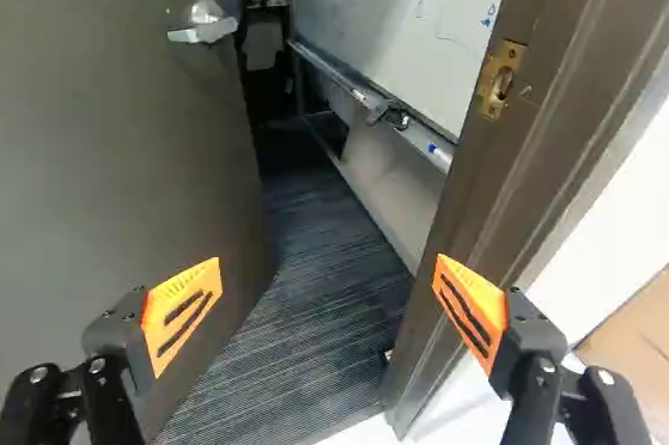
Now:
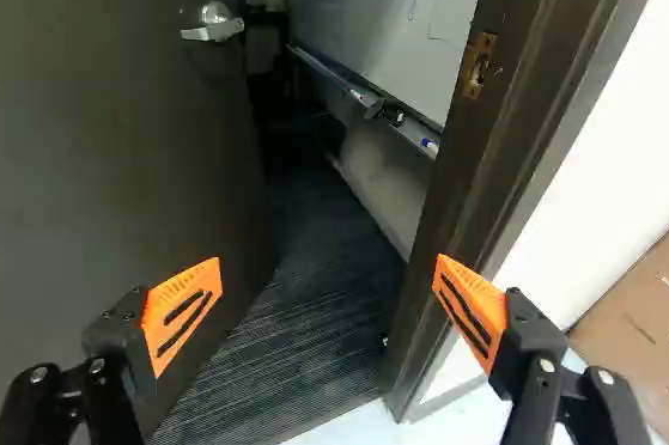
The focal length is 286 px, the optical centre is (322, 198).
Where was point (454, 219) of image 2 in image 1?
[467, 248]
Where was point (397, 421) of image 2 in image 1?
[400, 438]
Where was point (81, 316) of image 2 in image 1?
[67, 337]
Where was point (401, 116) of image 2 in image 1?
[406, 119]
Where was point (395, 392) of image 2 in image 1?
[399, 408]
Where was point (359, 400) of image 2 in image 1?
[360, 415]
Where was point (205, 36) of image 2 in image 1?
[193, 38]
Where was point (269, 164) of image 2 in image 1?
[270, 164]
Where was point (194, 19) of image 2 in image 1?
[183, 19]
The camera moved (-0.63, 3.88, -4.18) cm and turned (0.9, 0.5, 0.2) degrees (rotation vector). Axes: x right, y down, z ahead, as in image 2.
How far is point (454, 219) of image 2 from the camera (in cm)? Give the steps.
Same point in image 1: (467, 248)
Lens distortion: small
With the camera's turn undone = (467, 248) rotated by (-0.9, -0.5, -0.2) degrees = (464, 252)
Parallax in y = 252 - 219 = 33 px
Pixels from centre = 252 - 198 = 54 px
Depth = (focal length · move down - pixels from centre · move ahead) / parallax = (286 · 3.88 - 54 · (-4.18)) / 33 = (1109.68 - (-225.72)) / 33 = 1335.4 / 33 = 40.5 cm
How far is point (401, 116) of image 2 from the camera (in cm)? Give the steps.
Same point in image 1: (406, 119)
Lens distortion: small
With the camera's turn undone = (406, 119) rotated by (-0.9, -0.5, -0.2) degrees = (403, 124)
Parallax in y = 124 - 116 = 8 px, too small to triangulate
Estimated depth ≈ 98.3 cm
